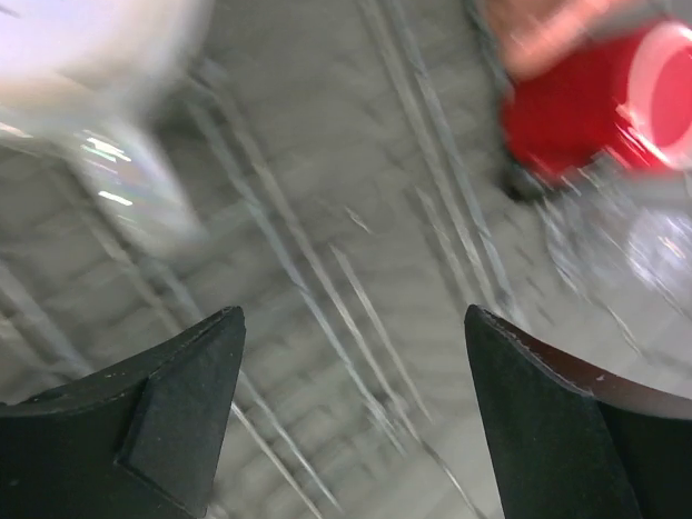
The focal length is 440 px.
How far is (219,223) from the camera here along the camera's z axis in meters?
0.228

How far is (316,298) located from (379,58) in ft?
0.476

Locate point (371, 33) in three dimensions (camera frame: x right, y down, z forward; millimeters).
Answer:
(14, -129, 247)

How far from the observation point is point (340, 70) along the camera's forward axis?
0.243 m

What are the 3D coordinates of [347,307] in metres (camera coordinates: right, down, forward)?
(0.001, 0.029, 0.268)

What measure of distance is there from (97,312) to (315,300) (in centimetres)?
11.3

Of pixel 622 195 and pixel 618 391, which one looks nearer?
pixel 618 391

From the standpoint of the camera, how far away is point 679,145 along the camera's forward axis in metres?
0.230

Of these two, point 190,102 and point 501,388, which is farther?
point 190,102

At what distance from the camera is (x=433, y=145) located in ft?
0.903

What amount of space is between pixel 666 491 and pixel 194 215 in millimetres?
211

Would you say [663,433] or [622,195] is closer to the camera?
[663,433]

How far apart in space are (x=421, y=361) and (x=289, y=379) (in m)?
0.095

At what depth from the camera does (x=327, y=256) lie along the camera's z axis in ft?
0.845

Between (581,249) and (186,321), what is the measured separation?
0.307 m

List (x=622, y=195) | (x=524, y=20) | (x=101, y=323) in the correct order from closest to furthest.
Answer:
(x=101, y=323) → (x=524, y=20) → (x=622, y=195)

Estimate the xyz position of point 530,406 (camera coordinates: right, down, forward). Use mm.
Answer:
(39, 31, 91)

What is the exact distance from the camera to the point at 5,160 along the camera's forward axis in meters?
0.185

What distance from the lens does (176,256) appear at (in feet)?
0.723

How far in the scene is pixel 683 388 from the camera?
460 mm

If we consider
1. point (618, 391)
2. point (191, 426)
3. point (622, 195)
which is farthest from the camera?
point (622, 195)

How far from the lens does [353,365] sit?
275 millimetres

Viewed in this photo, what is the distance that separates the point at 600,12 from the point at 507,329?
198 mm
